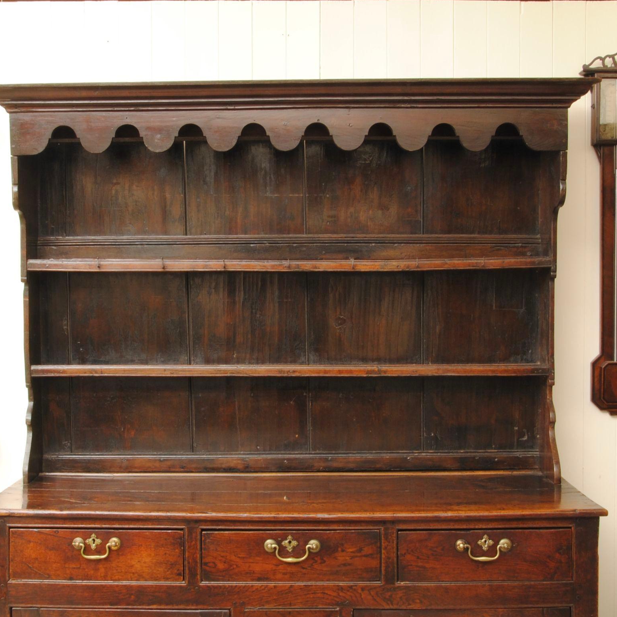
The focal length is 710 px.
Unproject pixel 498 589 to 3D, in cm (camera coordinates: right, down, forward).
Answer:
(55, 81, 201)

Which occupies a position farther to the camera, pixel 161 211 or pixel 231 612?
pixel 161 211

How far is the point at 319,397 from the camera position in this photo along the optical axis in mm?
2499

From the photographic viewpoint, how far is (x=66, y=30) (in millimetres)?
2570

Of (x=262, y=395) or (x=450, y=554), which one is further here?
(x=262, y=395)

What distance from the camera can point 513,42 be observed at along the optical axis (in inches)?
102

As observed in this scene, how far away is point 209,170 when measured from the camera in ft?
8.18

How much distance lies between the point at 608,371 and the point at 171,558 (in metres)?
1.63

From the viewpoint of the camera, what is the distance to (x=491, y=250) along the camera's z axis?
2.44 metres

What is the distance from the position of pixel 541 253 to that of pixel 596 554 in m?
0.99

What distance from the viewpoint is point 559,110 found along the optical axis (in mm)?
2255

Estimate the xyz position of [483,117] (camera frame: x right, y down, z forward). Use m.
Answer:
(0.54, -0.59, 2.24)

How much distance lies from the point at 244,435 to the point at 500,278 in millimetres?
1056

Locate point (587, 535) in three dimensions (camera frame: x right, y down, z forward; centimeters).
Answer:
(81, 65, 202)

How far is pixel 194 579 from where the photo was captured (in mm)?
2007

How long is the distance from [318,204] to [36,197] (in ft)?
3.20

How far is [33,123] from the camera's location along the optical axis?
2240mm

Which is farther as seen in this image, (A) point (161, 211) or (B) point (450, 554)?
(A) point (161, 211)

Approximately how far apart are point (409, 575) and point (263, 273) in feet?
3.63

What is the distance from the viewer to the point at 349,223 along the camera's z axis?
2.49 meters

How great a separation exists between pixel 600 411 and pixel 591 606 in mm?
776
